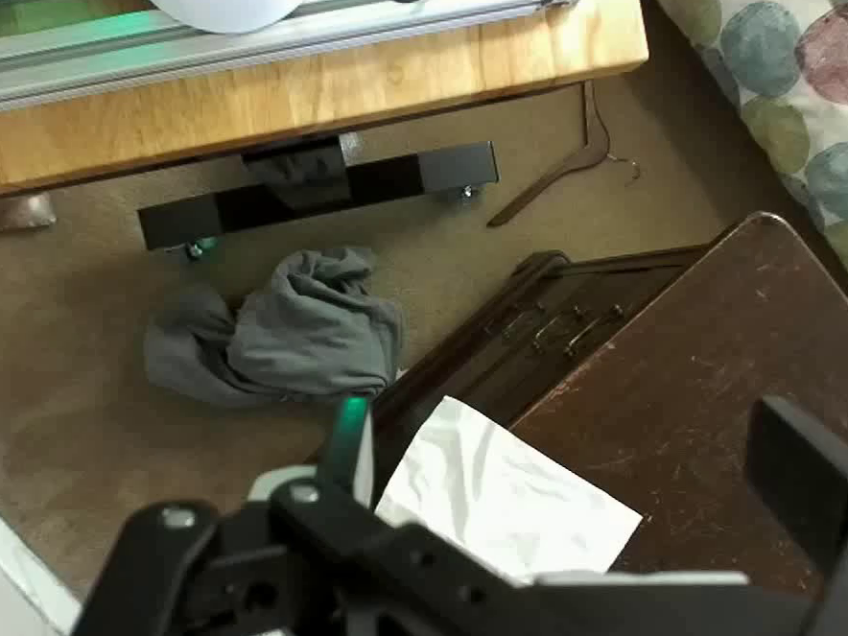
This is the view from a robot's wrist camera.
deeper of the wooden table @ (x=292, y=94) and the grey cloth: grey cloth
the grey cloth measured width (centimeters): 21.5
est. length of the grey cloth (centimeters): 46.2
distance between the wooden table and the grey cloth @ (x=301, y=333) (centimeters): 65.7
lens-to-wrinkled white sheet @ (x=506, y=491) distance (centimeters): 58.8
